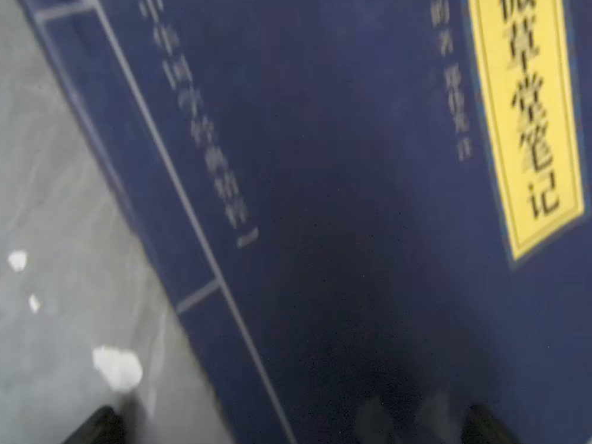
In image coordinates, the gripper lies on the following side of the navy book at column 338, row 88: left.
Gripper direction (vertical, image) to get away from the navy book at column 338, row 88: down.
